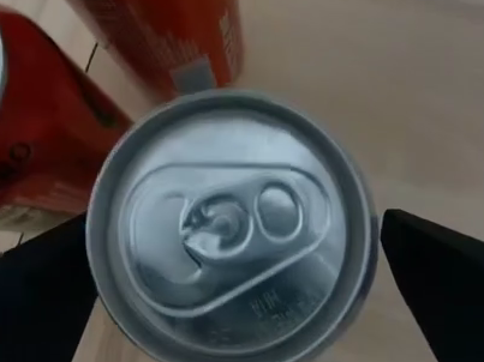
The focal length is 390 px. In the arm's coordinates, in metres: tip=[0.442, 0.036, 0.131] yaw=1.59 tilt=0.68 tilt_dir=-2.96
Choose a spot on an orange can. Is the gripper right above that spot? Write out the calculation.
Orange can: at (153, 7)
Spot straight below the gripper: (252, 228)
Error right in the image ~ -0.027 m
Error up in the image ~ 0.065 m
Image right, in the arm's axes = (cos(yaw), sin(yaw)) = (cos(1.59), sin(1.59)) = (-0.019, 1.000)
Image up, in the arm's axes = (-sin(yaw), cos(yaw)) = (-1.000, -0.019)
Move = error right * image right + error up * image up = -0.027 * (-0.019, 1.000) + 0.065 * (-1.000, -0.019) = (-0.064, -0.028) m
New position = tip + move = (0.442, 0.036) + (-0.064, -0.028) = (0.378, 0.008) m
Distance to move = sqrt((-0.064)**2 + (-0.028)**2) = 0.070 m
Lined up (within 0.02 m)? 0.070 >= 0.02, so no
